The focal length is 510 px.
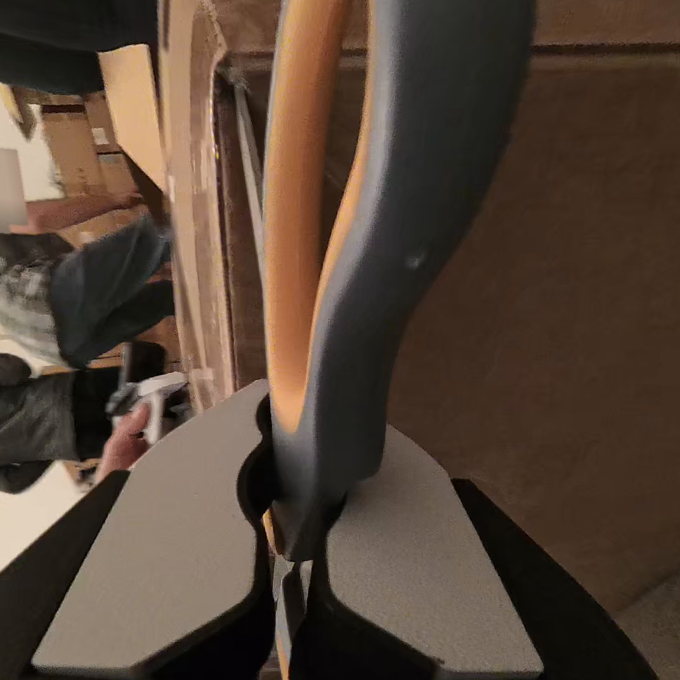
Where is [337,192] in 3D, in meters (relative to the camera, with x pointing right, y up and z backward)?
(-0.001, 0.030, -0.117)

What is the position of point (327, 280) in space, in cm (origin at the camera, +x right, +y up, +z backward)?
(-0.2, 0.7, -6.7)

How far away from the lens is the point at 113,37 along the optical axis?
583 mm

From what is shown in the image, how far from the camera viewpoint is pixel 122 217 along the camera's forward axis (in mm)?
2120

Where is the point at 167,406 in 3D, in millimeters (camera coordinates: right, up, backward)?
(-167, -65, -474)

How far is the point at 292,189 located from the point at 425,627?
0.222 feet

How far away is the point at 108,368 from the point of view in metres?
1.425

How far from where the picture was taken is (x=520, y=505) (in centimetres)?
26.0

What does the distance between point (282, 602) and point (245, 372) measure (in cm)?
7.0

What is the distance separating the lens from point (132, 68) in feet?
3.144

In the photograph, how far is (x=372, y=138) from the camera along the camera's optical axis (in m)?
0.057

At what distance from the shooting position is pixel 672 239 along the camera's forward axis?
6.30 inches

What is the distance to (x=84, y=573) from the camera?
6.6 cm

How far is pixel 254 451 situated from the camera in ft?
0.313
